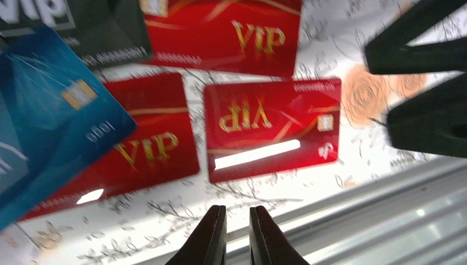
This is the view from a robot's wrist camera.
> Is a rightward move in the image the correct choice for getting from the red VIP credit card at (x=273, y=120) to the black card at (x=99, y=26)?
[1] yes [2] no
[2]
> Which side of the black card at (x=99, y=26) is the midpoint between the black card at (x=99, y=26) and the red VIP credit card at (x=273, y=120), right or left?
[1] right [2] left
[1]
